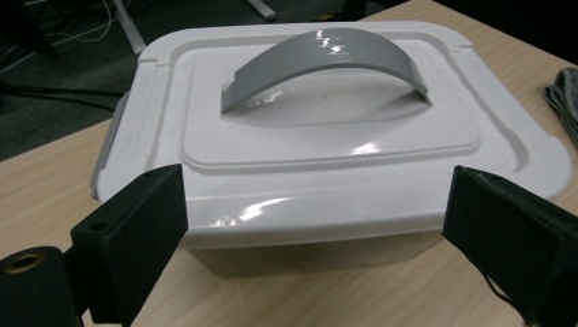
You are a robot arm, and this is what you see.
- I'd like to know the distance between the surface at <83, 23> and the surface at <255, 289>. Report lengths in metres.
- About 2.028 m
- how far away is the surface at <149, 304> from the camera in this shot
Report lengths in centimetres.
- About 23.0 cm
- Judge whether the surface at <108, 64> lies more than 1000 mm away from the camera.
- Yes
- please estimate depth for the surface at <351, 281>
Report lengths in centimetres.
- About 24.3 cm
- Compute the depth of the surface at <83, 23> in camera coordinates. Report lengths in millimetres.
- About 1660 mm
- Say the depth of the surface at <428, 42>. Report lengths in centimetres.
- About 25.5 cm
